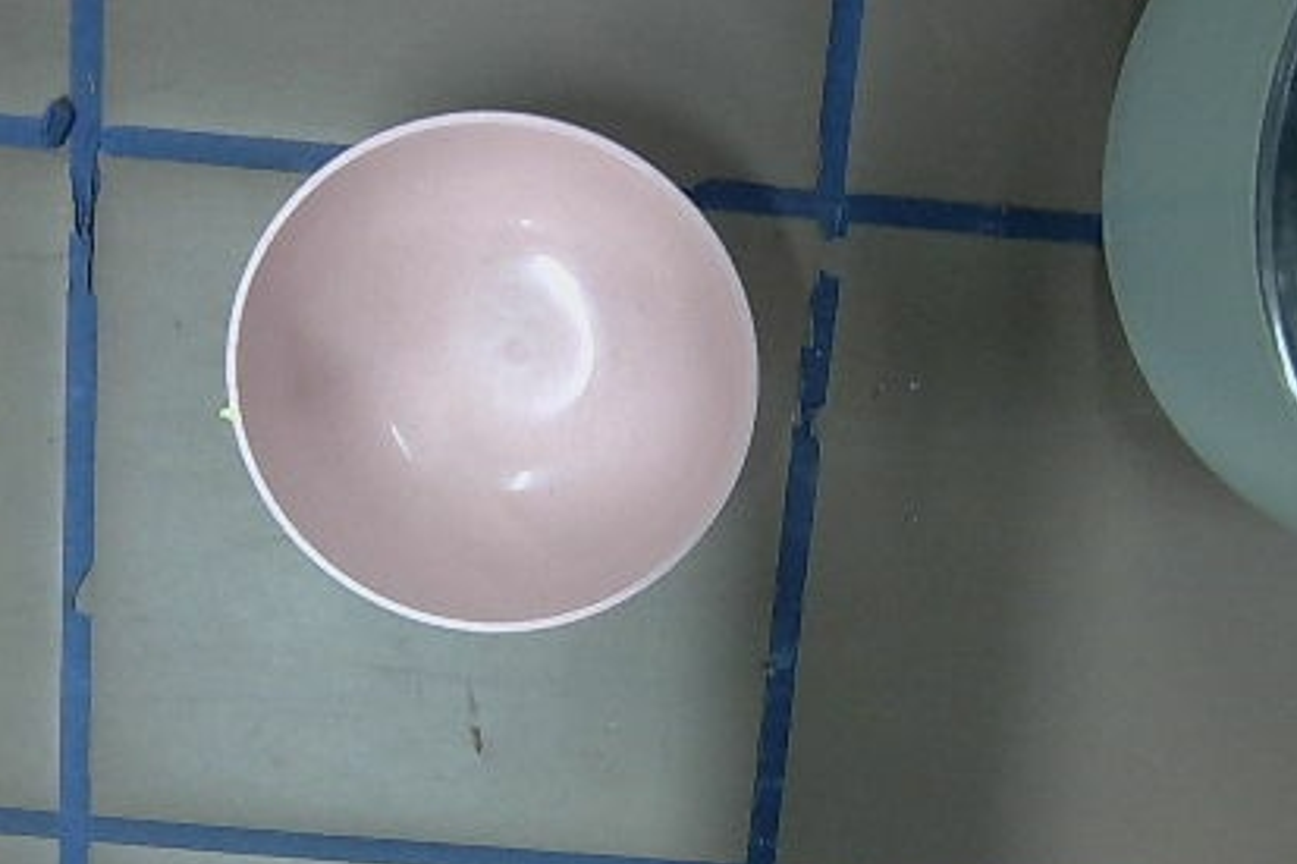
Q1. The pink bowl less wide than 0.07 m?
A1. no

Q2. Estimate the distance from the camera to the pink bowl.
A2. 0.467 m

